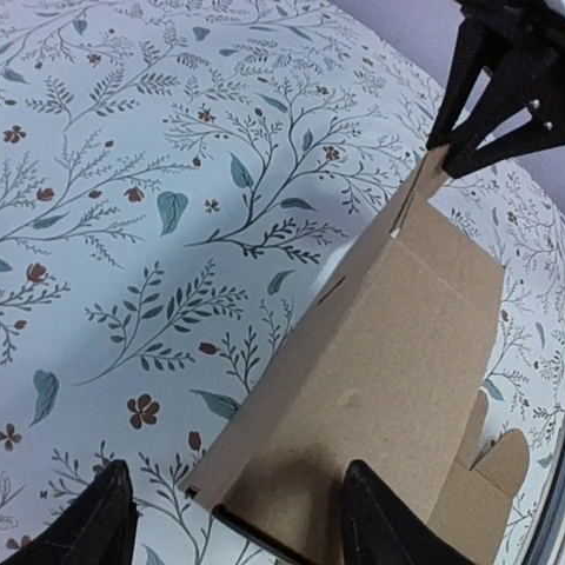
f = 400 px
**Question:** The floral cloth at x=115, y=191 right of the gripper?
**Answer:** no

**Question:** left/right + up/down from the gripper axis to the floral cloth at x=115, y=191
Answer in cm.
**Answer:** Move the gripper 7.6 centimeters left and 3.5 centimeters up.

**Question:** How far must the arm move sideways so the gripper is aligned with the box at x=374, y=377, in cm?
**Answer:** Around 4.1 centimeters right.

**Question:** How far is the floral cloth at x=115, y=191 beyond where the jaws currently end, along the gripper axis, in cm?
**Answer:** 17.5 centimeters along the approach axis.

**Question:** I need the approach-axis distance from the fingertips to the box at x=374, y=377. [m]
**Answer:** The box at x=374, y=377: 0.028 meters.

